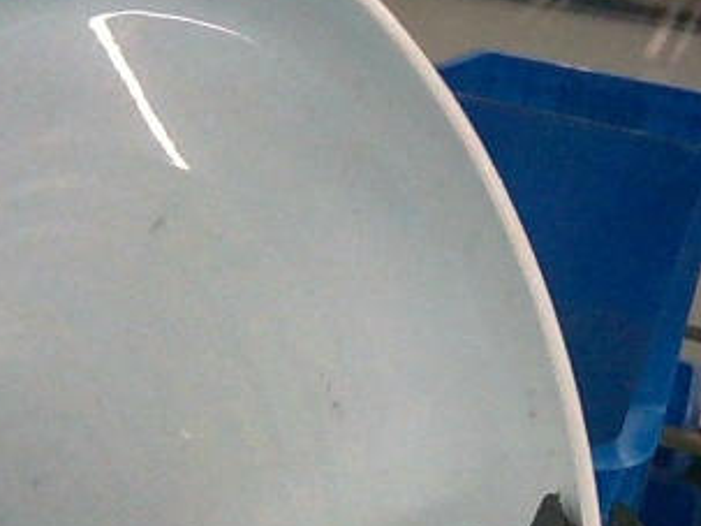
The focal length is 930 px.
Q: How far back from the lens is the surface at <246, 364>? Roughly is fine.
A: 123 millimeters.
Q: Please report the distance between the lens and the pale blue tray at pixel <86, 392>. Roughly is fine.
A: I'd say 136 millimeters.
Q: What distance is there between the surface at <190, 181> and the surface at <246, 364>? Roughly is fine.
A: The distance is about 26 millimeters.
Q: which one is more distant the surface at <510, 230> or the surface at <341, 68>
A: the surface at <341, 68>
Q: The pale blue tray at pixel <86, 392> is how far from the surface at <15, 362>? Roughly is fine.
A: Around 15 millimeters.
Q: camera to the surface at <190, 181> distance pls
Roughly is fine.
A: It's about 129 millimeters away.
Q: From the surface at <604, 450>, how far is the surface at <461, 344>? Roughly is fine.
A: Roughly 255 millimeters in a straight line.
